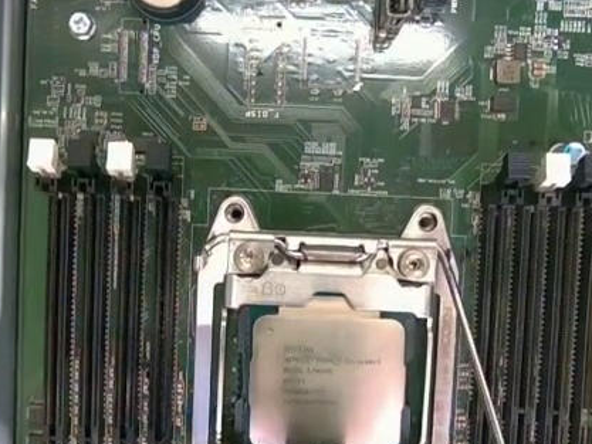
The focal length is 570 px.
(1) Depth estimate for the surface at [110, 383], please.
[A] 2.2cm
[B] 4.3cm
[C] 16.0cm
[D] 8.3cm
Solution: C
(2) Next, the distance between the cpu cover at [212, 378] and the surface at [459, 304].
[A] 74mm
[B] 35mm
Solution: A
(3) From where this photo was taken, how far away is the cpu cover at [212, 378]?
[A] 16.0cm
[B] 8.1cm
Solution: A
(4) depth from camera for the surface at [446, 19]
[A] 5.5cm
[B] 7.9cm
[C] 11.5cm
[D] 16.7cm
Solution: D
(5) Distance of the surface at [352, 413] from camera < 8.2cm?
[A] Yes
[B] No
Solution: B
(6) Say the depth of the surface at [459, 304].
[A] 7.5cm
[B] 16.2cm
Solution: B
